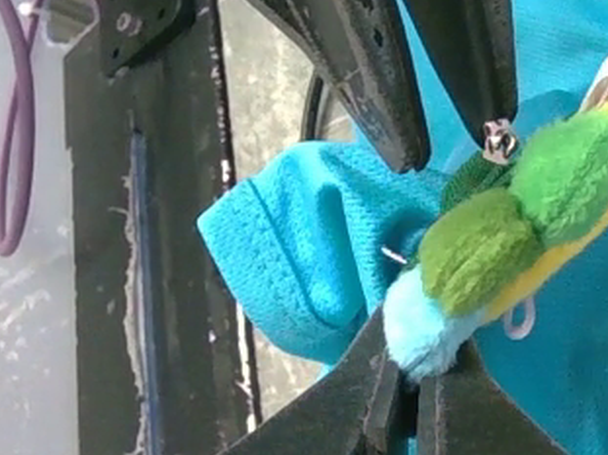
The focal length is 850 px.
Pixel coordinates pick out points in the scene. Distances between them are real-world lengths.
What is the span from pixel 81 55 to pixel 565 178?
45.4cm

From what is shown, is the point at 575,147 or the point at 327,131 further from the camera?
the point at 327,131

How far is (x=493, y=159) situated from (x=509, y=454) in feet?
0.198

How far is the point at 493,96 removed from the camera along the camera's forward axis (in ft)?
0.440

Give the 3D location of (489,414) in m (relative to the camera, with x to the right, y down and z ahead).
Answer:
(0.020, 0.020, 0.090)

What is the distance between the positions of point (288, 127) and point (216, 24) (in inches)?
3.55

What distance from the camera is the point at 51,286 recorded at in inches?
18.72

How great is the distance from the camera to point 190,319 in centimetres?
38.4

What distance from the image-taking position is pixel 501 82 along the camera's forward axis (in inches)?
5.23

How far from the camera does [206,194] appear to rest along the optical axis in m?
0.398

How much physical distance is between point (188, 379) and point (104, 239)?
103mm

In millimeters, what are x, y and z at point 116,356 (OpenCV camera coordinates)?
(-84, 59, 413)

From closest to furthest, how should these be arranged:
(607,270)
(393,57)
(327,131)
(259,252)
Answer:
(393,57) → (259,252) → (607,270) → (327,131)

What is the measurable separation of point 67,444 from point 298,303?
1.008 ft

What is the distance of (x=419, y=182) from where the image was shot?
6.05 inches

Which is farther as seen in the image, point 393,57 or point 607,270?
point 607,270

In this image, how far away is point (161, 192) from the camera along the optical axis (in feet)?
1.386

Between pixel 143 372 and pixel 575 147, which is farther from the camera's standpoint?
pixel 143 372

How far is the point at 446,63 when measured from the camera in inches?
5.64

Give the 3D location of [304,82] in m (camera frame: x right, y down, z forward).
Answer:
(0.001, -0.061, 0.365)

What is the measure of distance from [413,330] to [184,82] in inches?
13.59

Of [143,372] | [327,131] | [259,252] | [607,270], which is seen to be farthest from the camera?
[143,372]

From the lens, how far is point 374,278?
14.7 cm
